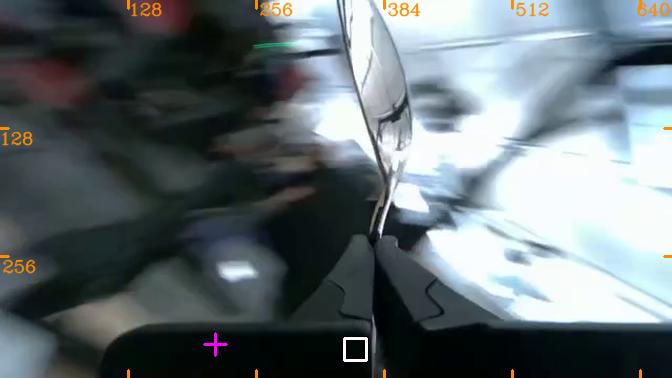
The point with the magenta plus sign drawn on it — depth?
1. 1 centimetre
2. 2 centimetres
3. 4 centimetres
3
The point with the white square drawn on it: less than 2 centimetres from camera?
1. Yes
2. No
2
